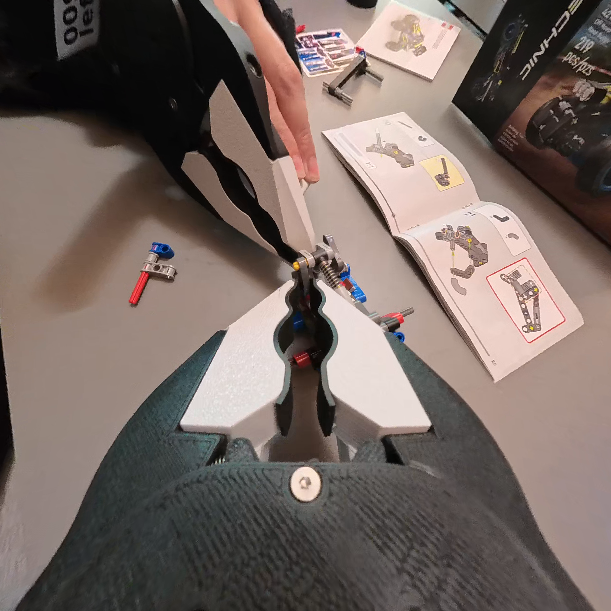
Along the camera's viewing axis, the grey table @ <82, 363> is 16 centimetres out.
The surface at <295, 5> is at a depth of 34 centimetres.
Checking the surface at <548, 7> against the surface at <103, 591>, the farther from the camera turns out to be the surface at <548, 7>.
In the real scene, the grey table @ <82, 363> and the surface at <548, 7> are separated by 43 centimetres, point to point.
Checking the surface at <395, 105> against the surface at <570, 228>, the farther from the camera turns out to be the surface at <395, 105>.
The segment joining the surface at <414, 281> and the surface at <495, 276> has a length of 7 centimetres.
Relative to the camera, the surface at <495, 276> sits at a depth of 21 centimetres.
